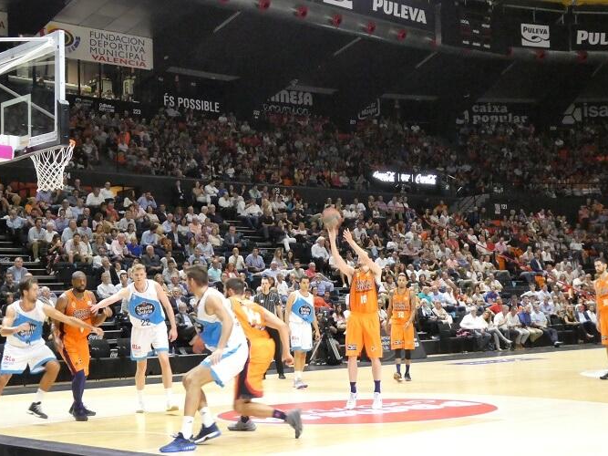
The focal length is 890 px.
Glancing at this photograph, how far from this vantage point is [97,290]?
1710 centimetres

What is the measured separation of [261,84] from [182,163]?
25.4 feet

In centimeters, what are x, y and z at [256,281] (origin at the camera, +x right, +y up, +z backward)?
(-108, -121, -2022)

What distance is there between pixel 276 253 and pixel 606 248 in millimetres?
14542

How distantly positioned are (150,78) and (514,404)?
22.6m

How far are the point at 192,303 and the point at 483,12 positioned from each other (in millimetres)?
19464

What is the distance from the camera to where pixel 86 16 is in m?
27.3

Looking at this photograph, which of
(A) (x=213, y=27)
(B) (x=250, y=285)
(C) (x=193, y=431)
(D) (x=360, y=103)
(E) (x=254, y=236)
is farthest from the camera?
(D) (x=360, y=103)

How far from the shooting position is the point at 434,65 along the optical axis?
36.1 m

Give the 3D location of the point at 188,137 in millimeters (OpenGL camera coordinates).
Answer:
(-3541, 2774, -27147)

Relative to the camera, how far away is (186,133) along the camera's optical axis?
2733 cm

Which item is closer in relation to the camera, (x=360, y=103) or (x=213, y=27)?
(x=213, y=27)

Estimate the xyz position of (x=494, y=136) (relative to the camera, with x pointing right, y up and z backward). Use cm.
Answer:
(827, 398, -3855)

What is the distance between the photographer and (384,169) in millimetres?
32008

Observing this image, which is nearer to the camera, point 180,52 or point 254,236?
point 254,236

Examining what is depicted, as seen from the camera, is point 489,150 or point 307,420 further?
point 489,150

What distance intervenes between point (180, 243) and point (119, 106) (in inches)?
363

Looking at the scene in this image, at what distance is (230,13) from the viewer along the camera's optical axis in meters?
28.5

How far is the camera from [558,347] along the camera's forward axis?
23.4m

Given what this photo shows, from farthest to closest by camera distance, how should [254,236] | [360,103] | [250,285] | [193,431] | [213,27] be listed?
[360,103], [213,27], [254,236], [250,285], [193,431]

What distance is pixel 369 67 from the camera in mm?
34600

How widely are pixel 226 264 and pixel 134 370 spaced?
4.91 meters

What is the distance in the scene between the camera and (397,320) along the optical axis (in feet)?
48.5
